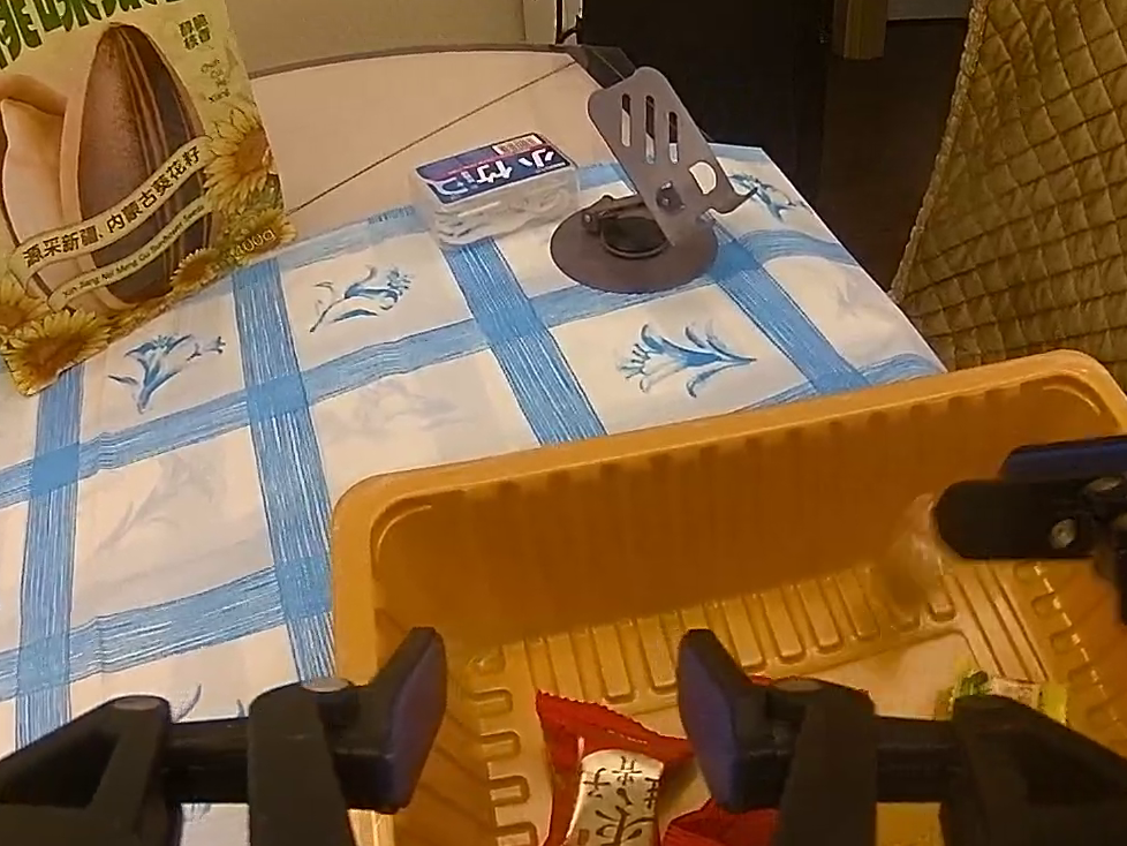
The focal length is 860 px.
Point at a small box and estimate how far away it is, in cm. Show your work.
Pixel: (496, 188)
Edges: (421, 209), (575, 168)
Size in pixels = sqrt((575 - 421)**2 + (209 - 168)**2) = 159 px
Physical size ~ 8.7 cm
Distance = focal length * physical size / size in pixels = 860 * 8.7 / 159 = 47.1 cm
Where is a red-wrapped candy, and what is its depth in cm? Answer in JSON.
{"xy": [611, 805], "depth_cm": 22.0}
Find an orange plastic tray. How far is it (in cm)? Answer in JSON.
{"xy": [818, 447], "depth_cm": 27.0}
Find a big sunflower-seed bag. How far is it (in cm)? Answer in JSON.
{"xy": [58, 148], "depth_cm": 35.1}
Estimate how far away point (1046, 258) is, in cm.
68.2
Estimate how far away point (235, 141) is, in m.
0.423
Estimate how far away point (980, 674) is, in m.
0.259
